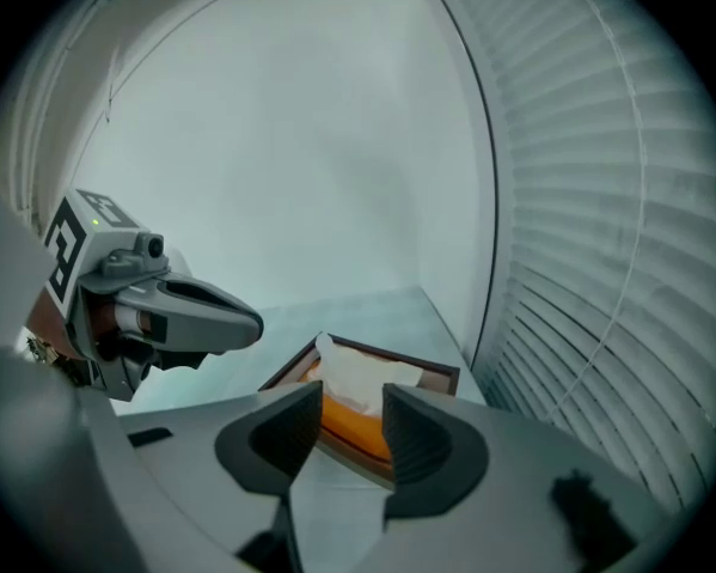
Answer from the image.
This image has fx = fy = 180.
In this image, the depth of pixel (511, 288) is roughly 207 mm.
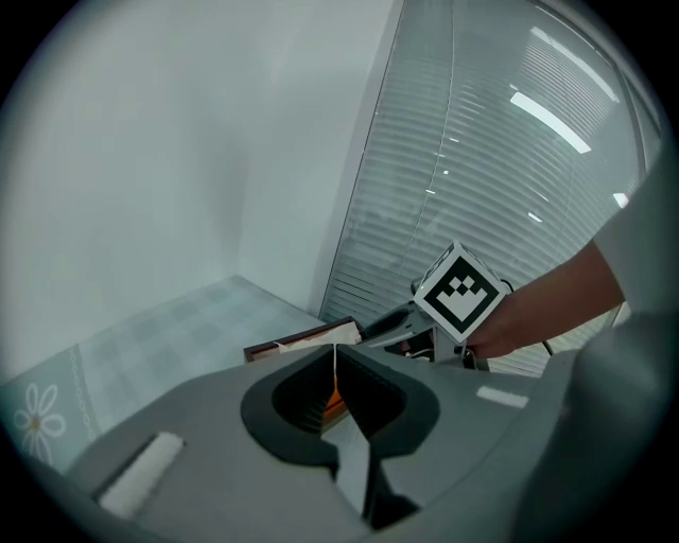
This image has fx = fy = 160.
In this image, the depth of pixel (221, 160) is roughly 289 mm.
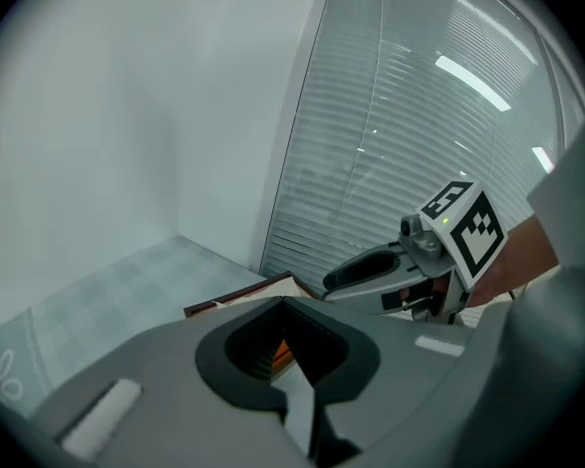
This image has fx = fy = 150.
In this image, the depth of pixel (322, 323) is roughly 68 mm.
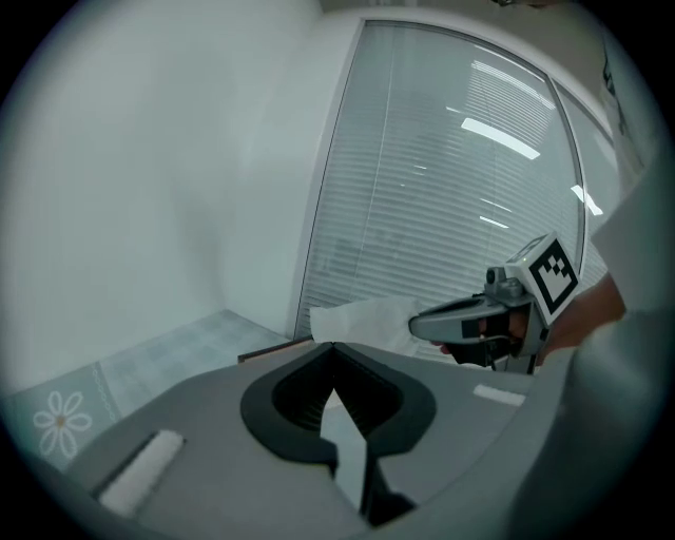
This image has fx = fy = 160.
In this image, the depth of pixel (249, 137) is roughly 442 mm.
